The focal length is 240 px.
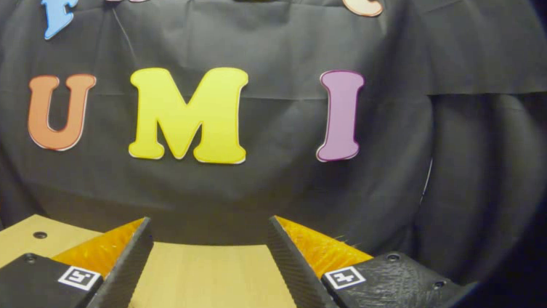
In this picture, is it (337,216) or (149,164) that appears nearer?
(149,164)

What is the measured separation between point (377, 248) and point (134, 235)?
980 mm

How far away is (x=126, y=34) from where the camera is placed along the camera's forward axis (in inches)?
20.52

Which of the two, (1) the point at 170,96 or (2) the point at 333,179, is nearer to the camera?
(1) the point at 170,96

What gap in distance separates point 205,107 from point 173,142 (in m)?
0.14

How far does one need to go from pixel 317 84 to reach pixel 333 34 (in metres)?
0.22

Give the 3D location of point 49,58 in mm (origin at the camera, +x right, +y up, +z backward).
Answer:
(-738, 349, -441)

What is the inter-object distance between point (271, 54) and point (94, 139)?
0.62 m

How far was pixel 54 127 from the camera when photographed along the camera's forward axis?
0.49m

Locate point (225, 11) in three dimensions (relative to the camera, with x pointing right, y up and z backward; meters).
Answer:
(-0.124, 0.501, -0.591)

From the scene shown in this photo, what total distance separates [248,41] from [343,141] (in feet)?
1.45

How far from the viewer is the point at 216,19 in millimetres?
588

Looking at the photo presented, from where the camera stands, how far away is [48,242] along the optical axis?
1.371ft

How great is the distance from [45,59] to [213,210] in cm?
83.3

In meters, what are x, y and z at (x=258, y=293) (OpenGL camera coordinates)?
(-0.005, -0.418, -0.509)

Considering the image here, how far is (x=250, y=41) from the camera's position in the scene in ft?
2.03

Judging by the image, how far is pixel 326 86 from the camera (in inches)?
25.50

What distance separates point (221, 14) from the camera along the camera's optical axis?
590 millimetres

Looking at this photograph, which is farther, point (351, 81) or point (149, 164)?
point (351, 81)

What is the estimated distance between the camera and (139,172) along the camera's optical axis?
1.940 feet

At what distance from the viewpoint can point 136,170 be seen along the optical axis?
0.59 metres
